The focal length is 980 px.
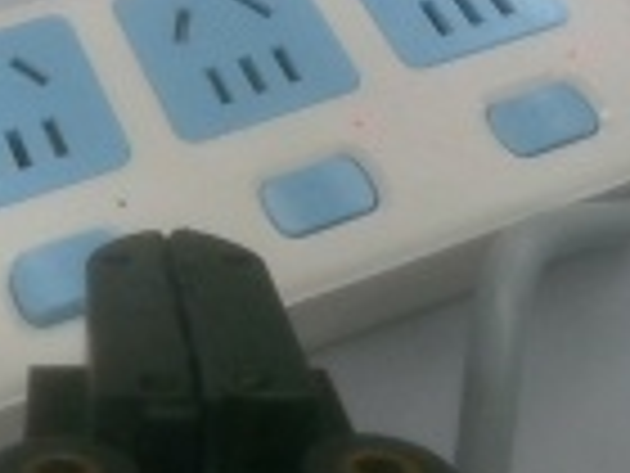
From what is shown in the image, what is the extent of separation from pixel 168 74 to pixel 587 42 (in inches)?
2.90

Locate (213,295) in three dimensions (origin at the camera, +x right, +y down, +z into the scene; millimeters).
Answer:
(-10, 6, 97)

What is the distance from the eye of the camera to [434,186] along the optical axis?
0.17m

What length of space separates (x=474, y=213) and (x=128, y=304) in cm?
8.4

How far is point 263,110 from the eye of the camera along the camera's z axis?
16.6 cm

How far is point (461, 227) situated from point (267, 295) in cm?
7.2

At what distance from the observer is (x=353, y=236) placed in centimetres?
15.9

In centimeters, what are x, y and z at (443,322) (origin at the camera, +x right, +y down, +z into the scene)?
(2.2, 1.6, 18.8)

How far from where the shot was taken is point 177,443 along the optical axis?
79mm

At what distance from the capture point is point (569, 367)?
0.620 feet

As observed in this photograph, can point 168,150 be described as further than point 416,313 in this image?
No

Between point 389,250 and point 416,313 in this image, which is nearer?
point 389,250

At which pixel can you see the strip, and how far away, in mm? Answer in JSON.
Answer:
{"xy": [209, 132], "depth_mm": 162}

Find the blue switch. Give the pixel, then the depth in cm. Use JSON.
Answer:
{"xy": [56, 277], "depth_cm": 14.3}

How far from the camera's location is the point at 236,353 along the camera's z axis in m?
0.09

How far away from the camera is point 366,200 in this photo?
0.16 metres

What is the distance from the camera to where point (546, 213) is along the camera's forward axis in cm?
15.7

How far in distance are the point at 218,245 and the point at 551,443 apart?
9.0 cm

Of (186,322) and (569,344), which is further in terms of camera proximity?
(569,344)
